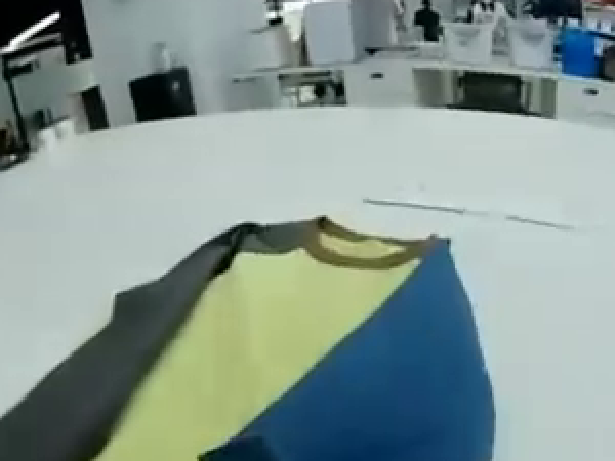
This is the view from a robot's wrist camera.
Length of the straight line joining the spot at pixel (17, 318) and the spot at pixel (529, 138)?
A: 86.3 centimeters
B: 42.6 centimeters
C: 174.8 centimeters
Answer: A
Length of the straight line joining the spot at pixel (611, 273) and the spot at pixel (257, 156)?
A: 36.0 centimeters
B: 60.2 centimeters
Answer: B
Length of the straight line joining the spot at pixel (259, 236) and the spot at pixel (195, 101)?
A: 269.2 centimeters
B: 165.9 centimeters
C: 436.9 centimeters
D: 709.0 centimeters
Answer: A
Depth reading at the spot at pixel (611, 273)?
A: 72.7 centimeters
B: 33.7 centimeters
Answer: B
